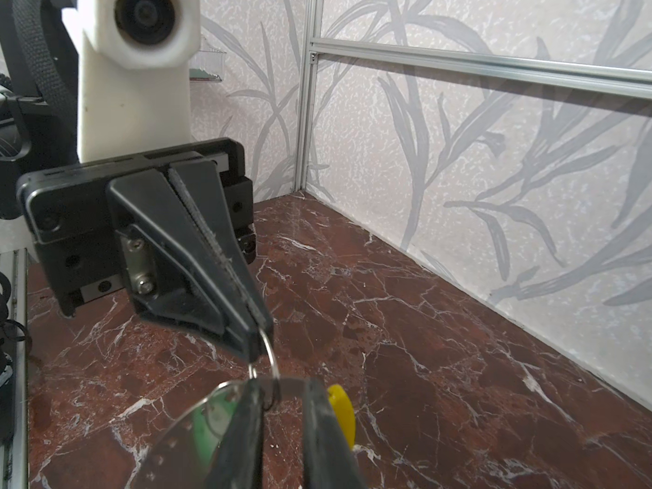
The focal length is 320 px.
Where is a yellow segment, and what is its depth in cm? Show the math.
Position in the image: (339, 400)
Edge pixels: (332, 385), (354, 435)
Size in the image = sqrt((354 - 332)^2 + (435 - 385)^2) = 55 px
True size: about 1.4 cm
Depth = focal length * true size / size in the image = 320 * 1.4 / 55 = 8.1 cm
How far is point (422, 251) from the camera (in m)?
0.731
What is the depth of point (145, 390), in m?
0.430
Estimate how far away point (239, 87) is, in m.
0.814
